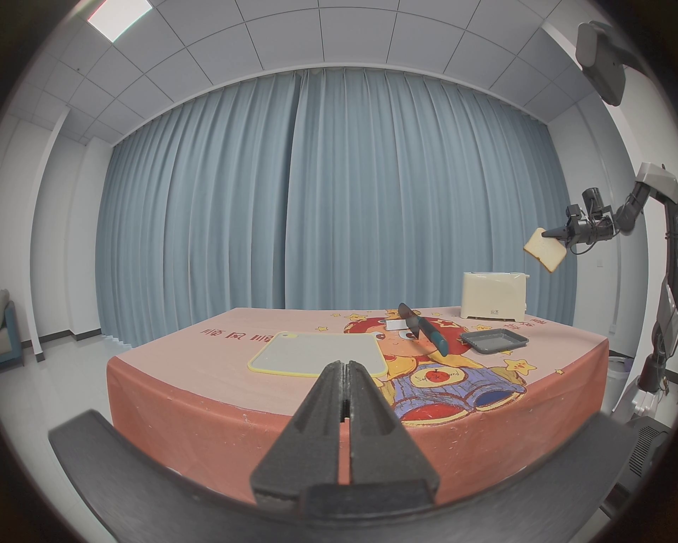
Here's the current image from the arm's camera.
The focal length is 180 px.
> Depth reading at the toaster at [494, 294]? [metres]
0.49
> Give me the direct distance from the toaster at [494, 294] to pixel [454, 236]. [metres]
0.87
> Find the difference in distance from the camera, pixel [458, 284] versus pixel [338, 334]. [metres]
0.74
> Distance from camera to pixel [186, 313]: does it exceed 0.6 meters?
yes
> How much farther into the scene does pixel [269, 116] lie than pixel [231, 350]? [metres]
0.88
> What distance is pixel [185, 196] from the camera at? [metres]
1.25
